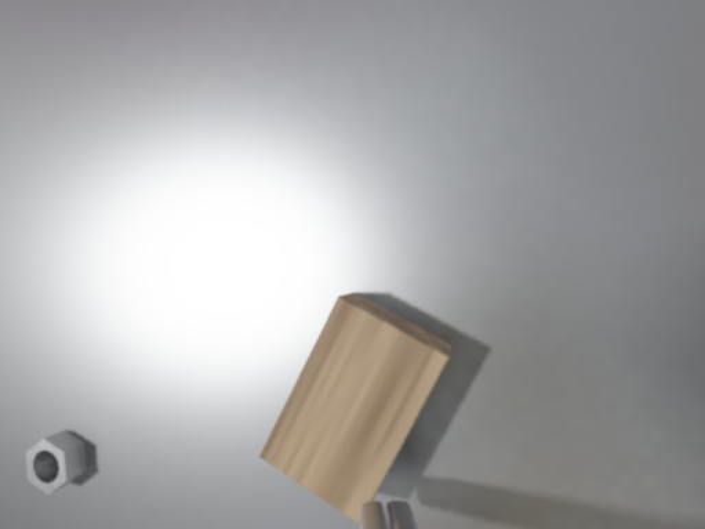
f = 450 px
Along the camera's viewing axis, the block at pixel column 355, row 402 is 11.5 cm out.
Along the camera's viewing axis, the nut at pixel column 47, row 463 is 15.6 cm out.
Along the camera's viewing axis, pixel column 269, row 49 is 14.0 cm out.
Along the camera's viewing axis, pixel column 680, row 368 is 11.2 cm out.
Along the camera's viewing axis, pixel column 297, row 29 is 13.7 cm out.
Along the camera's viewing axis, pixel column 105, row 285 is 15.4 cm out.
